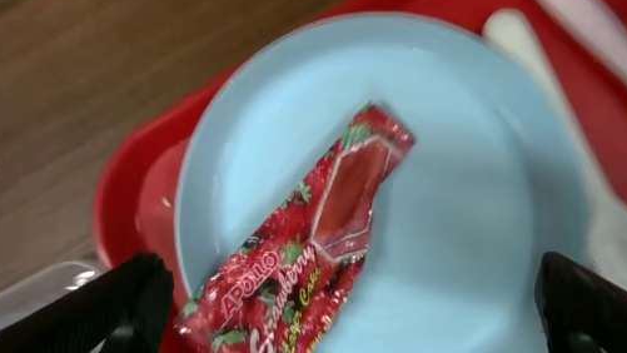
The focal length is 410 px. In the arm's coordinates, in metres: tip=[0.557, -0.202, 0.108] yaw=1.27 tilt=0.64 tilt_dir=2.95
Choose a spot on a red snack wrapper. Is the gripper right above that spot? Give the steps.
Red snack wrapper: pixel (317, 230)
Where the gripper would land: (366, 238)
Gap right in the picture ~ -0.022 m
Gap up in the picture ~ 0.003 m
Picture right, in the arm's axes = (cos(yaw), sin(yaw)) = (cos(1.27), sin(1.27)) = (0.296, 0.955)
Picture up, in the arm's axes = (-sin(yaw), cos(yaw)) = (-0.955, 0.296)
Move = gap right * picture right + gap up * picture up = -0.022 * (0.296, 0.955) + 0.003 * (-0.955, 0.296) = (-0.009, -0.020) m
Goal = tip + move = (0.557, -0.202) + (-0.009, -0.020) = (0.548, -0.222) m
Length of the move = sqrt((-0.009)**2 + (-0.020)**2) = 0.022 m
Lined up (within 0.02 m)? 0.022 >= 0.02, so no
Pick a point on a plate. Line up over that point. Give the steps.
Plate: pixel (466, 190)
Where the gripper would land: (366, 238)
Gap right in the picture ~ 0.049 m
Gap up in the picture ~ 0.022 m
Picture right, in the arm's axes = (cos(yaw), sin(yaw)) = (cos(1.27), sin(1.27)) = (0.296, 0.955)
Picture up, in the arm's axes = (-sin(yaw), cos(yaw)) = (-0.955, 0.296)
Move = gap right * picture right + gap up * picture up = 0.049 * (0.296, 0.955) + 0.022 * (-0.955, 0.296) = (-0.007, 0.053) m
Goal = tip + move = (0.557, -0.202) + (-0.007, 0.053) = (0.550, -0.149) m
Length of the move = sqrt((-0.007)**2 + 0.053**2) = 0.053 m
Lined up to begin with (within 0.02 m)? 0.053 >= 0.02, so no
